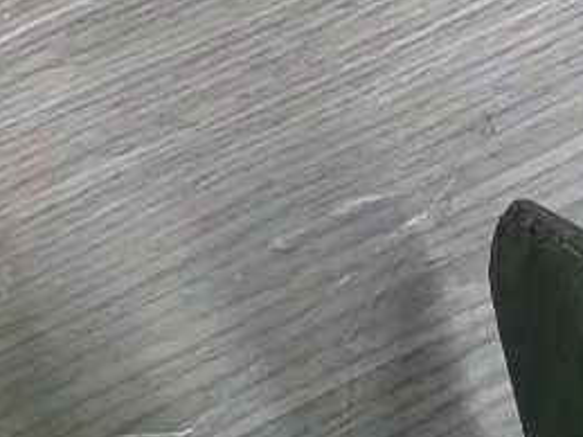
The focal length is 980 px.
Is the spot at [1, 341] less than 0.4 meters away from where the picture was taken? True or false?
true
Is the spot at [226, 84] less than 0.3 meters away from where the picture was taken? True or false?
true
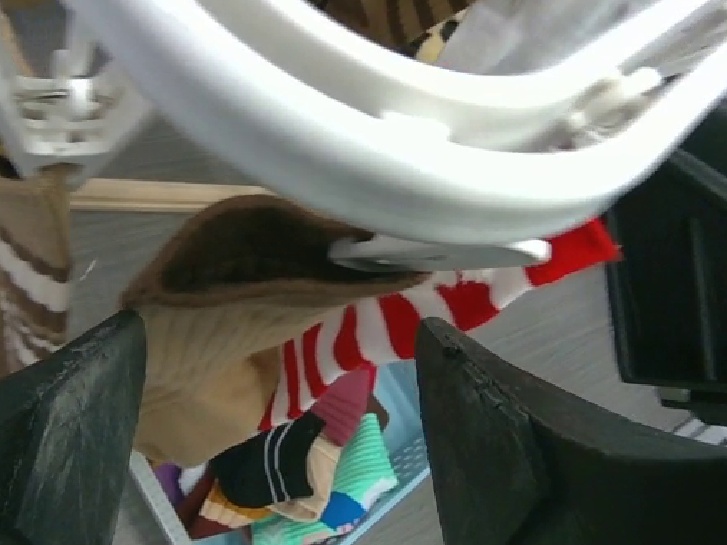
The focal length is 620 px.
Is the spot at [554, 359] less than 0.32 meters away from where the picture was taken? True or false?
false
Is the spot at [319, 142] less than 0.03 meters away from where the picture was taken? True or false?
false
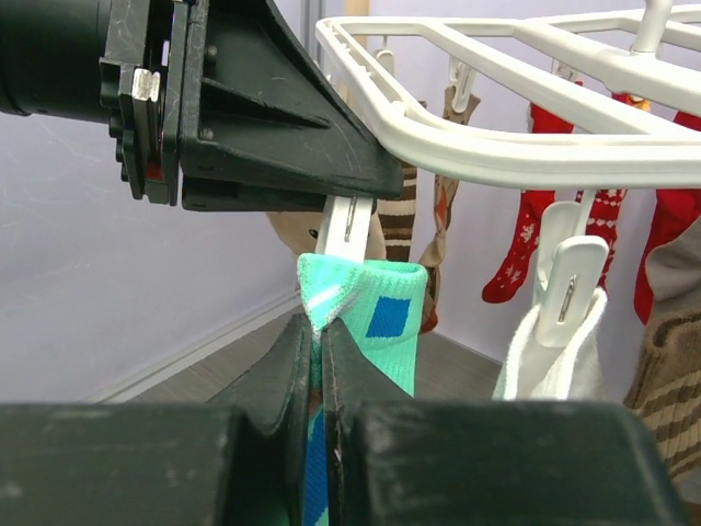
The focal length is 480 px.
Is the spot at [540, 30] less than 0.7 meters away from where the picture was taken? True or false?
true
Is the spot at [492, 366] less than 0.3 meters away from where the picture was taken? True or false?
false
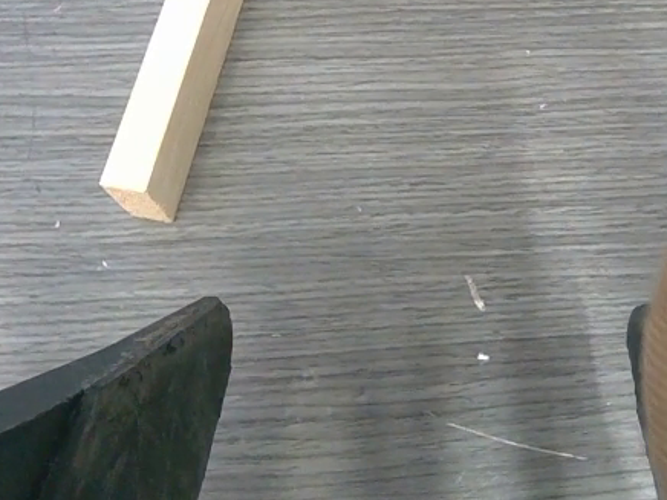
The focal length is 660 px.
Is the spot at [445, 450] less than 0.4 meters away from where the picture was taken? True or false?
true
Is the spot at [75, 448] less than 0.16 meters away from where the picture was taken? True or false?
true
